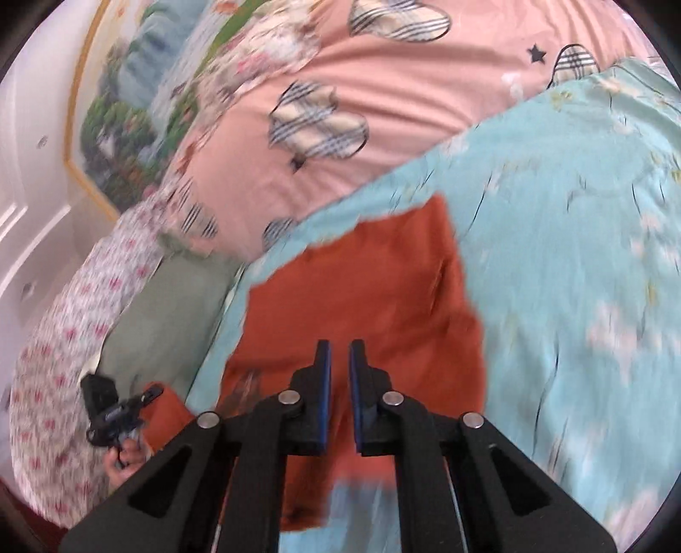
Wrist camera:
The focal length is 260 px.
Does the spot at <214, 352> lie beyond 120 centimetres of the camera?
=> no
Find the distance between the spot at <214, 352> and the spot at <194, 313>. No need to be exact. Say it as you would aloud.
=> thirteen centimetres
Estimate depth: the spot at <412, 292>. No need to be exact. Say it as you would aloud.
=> twenty-nine centimetres
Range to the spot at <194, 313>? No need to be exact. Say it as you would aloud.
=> sixty-seven centimetres
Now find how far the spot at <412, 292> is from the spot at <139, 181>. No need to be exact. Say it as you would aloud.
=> one hundred thirty-six centimetres
